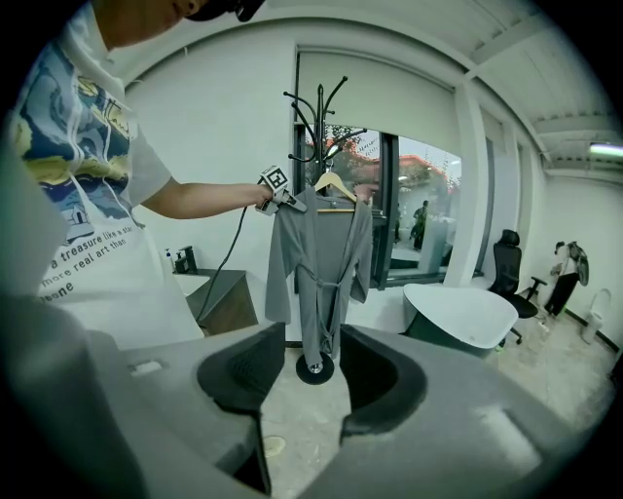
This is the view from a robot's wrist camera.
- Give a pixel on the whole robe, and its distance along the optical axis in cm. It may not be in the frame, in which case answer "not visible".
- (320, 258), 63.8 centimetres
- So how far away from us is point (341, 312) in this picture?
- 73.5 centimetres, roughly.
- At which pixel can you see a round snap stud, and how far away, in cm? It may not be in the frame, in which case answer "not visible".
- not visible
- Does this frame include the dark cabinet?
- yes
